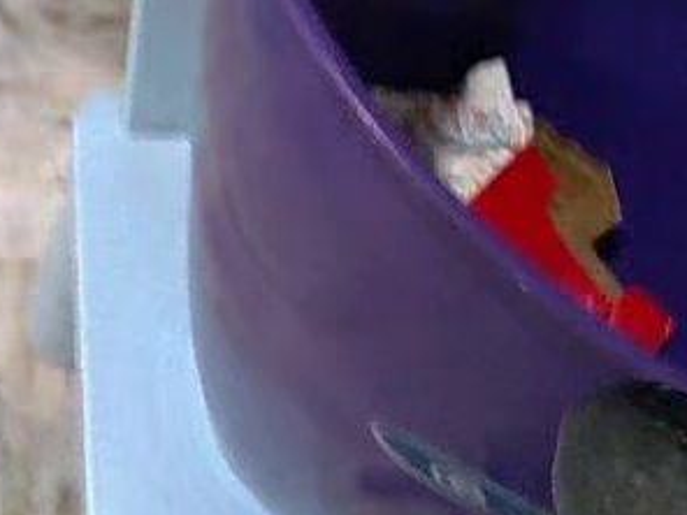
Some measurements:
Q: Can you tell how far the chair seat at (145, 402) is from the camera? I need it in mm.
A: 429
Q: Range to the bin wall at (560, 126)? I need it in mm.
A: 452
Q: Tell me which of the surface at (59, 462) and the surface at (256, 254) sits nearer to the lens.
A: surface at (256, 254)
Q: depth check: the surface at (284, 70) beyond the surface at (618, 393)?
A: yes
Q: Depth comparison between the surface at (100, 309) and the surface at (567, 483): which is farther?
A: surface at (100, 309)
Q: How far are the bin wall at (560, 126) and the chair seat at (145, 402) from each other? I need it in mm.
A: 227
Q: Let me check the distance from the surface at (100, 309) to the surface at (567, 483). I need it in mm.
A: 370
Q: In this photo, does the surface at (579, 107) lie less than 570 mm from the point the shot was taken from?
A: yes
